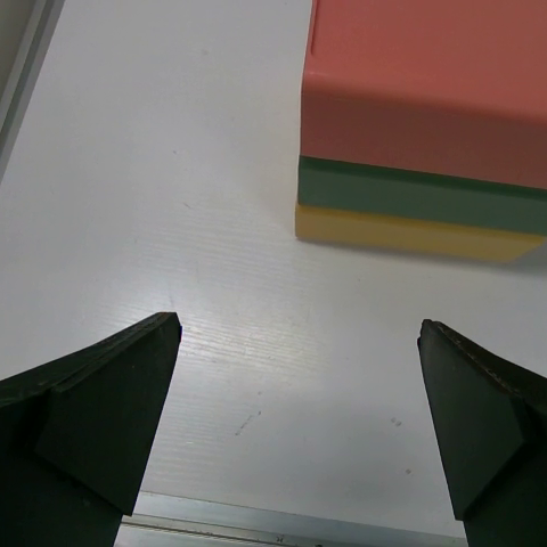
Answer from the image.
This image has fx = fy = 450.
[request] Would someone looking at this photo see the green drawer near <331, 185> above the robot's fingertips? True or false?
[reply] True.
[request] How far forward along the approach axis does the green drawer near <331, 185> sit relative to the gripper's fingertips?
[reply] Looking down the gripper's axis, the fingertips are behind the green drawer near <331, 185> by 145mm.
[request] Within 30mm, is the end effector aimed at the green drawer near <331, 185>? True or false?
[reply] false
